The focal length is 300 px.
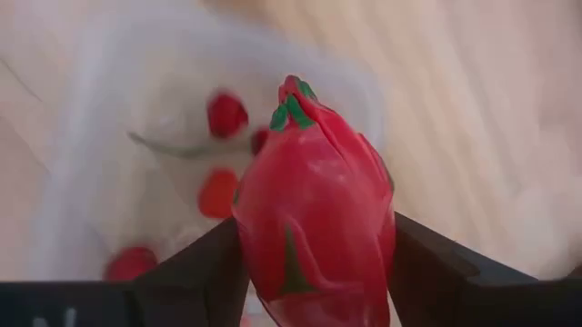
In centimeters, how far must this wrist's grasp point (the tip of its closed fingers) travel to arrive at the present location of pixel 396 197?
11.2

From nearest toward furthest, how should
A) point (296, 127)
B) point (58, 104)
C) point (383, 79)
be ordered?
1. point (296, 127)
2. point (58, 104)
3. point (383, 79)

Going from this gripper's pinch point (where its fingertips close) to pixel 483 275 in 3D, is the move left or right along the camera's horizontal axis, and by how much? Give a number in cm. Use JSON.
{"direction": "right", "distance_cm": 2.9}

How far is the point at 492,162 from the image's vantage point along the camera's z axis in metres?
0.22

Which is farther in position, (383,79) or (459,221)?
(459,221)

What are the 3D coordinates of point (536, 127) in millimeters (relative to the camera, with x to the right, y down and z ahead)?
(198, -30, 233)

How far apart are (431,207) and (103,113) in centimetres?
21.4

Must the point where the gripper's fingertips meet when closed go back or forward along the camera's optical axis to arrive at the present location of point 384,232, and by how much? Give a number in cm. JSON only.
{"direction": "back", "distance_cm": 3.9}

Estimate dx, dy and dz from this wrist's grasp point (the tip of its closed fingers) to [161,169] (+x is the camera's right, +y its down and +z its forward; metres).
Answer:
(-0.079, -0.016, 0.050)

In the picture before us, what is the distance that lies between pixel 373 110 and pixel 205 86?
106 mm

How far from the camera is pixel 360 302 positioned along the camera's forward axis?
69mm

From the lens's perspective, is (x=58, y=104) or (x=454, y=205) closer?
(x=58, y=104)

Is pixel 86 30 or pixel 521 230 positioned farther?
pixel 521 230

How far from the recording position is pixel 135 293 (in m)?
0.04

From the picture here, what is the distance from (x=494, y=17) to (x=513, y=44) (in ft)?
0.09

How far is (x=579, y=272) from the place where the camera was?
256 mm

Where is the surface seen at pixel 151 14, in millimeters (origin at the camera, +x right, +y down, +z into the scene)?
(-72, -80, 154)

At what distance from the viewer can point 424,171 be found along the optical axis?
0.676 feet

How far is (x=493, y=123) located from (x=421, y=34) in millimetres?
89

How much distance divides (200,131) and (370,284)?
0.414 feet

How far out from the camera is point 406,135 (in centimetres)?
20.1

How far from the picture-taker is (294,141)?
0.228ft

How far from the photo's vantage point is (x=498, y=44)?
21.7 centimetres

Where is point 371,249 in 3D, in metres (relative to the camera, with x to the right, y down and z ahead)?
(0.019, 0.019, 0.066)

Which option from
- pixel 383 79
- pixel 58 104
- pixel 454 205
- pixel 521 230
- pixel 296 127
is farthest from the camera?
pixel 521 230

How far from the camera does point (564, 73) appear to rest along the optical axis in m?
0.24
